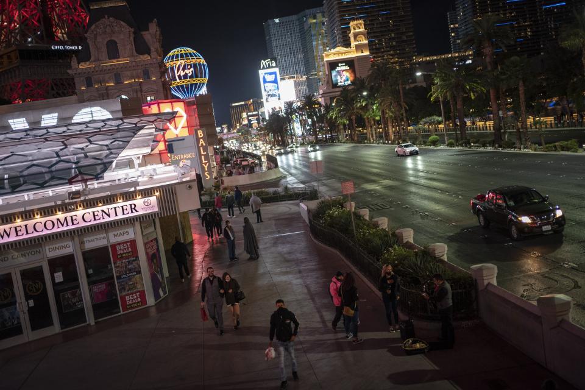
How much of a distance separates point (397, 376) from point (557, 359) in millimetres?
2557

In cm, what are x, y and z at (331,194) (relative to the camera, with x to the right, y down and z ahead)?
(278, -2, 3772)

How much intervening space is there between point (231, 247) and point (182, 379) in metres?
10.2

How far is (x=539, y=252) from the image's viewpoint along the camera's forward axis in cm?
1580

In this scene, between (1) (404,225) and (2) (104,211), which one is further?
(1) (404,225)

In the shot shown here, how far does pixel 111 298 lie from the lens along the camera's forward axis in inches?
599

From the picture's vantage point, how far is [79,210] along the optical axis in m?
14.3

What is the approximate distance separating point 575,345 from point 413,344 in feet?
9.35

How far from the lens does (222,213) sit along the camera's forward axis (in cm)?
3566

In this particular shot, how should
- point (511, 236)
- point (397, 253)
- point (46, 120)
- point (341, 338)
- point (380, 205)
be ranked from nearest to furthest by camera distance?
point (341, 338) → point (397, 253) → point (511, 236) → point (46, 120) → point (380, 205)

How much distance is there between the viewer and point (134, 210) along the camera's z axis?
1489cm

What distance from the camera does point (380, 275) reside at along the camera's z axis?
13594 mm

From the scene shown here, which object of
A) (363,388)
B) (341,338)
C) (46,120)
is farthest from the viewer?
(46,120)

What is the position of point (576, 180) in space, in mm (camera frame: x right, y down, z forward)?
(14839, -749, 27500)

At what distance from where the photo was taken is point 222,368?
411 inches

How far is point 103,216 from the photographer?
14586mm

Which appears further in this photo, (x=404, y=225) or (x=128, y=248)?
(x=404, y=225)

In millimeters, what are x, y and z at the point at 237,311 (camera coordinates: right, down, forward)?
(-1324, 2786, 12617)

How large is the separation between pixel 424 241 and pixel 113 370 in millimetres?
11948

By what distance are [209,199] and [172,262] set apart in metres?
20.4

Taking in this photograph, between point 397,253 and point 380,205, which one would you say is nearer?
point 397,253

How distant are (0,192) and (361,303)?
1085cm

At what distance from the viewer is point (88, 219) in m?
14.4
